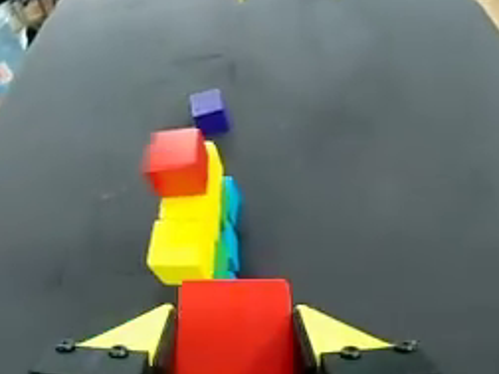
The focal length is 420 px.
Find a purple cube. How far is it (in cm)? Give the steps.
Pixel: (210, 119)
Edge pixels: (201, 91), (216, 136)
Size in the image = √((216 - 201)² + (136 - 91)²) = 47 px
True size ≈ 4.6 cm
Distance from the camera = focal length × true size / size in the image = 420 × 4.6 / 47 = 41.1 cm
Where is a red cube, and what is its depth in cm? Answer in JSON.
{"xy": [234, 337], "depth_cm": 9.8}
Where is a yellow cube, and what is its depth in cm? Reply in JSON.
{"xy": [185, 244], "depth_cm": 23.3}
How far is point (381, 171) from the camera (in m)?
0.345
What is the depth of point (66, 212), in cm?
38.1
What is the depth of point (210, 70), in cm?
47.7
